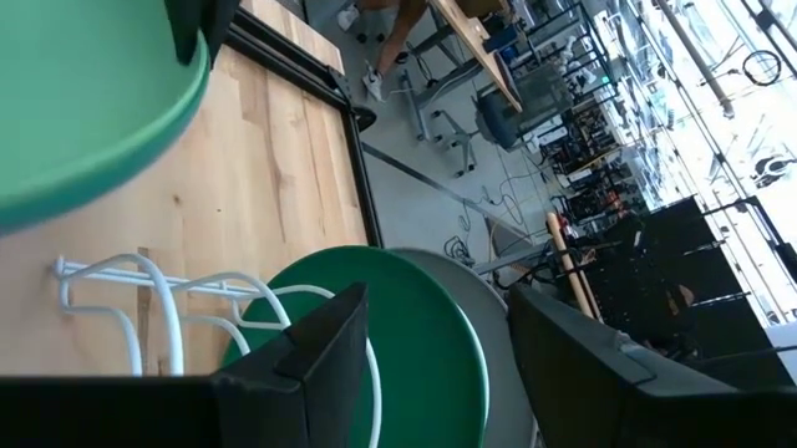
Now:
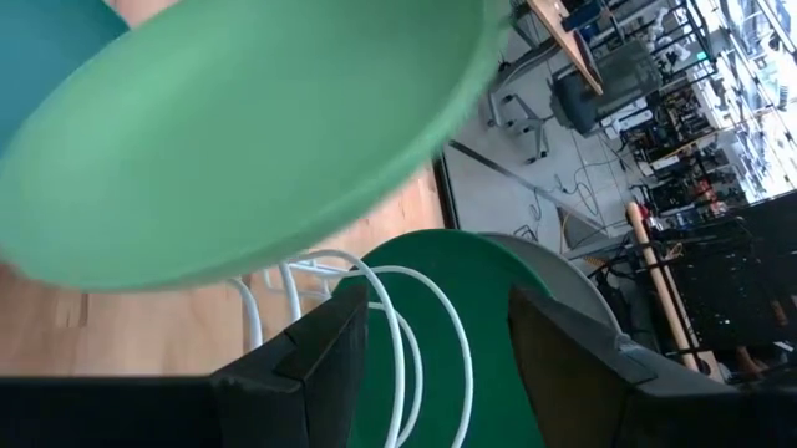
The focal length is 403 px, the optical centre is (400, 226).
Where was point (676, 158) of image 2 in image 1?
[589, 171]
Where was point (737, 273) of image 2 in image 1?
[641, 274]
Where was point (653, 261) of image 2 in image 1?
[570, 267]
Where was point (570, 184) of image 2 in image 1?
[497, 196]
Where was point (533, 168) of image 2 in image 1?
[462, 181]
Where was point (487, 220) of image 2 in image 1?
[417, 233]
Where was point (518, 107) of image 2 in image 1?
[446, 122]
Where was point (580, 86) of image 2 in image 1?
[502, 104]
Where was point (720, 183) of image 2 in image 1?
[625, 193]
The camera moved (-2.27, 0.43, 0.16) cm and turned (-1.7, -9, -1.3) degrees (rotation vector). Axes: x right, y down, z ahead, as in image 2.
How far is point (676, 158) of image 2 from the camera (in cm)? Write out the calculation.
In image 1: (589, 171)
Lens distortion: small
Corrected for the turn = (589, 171) rotated by (1.7, 9, 1.3) degrees = (676, 158)
Parallax in x = 676 - 676 = 0 px, too small to triangulate
Estimated depth ≈ 380.3 cm
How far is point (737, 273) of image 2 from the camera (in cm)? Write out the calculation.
In image 1: (641, 274)
Lens distortion: small
Corrected for the turn = (641, 274) rotated by (1.7, 9, 1.3) degrees = (734, 274)
Parallax in x = 734 - 737 = -3 px, too small to triangulate
Estimated depth ≈ 198.9 cm
